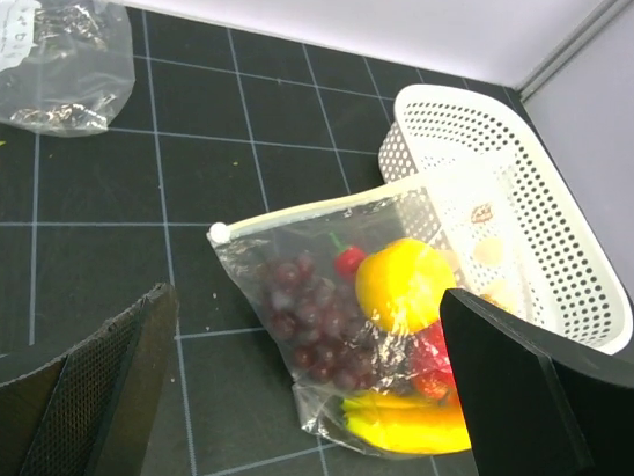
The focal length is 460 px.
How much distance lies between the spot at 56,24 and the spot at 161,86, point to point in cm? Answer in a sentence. The spot at 56,24 and the spot at 161,86 sit about 11.1 centimeters from each other.
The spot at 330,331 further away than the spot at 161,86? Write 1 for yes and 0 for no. 0
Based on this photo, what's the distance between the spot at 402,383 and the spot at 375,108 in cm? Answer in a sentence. The vector from the spot at 402,383 to the spot at 375,108 has a length of 41.9 centimeters.
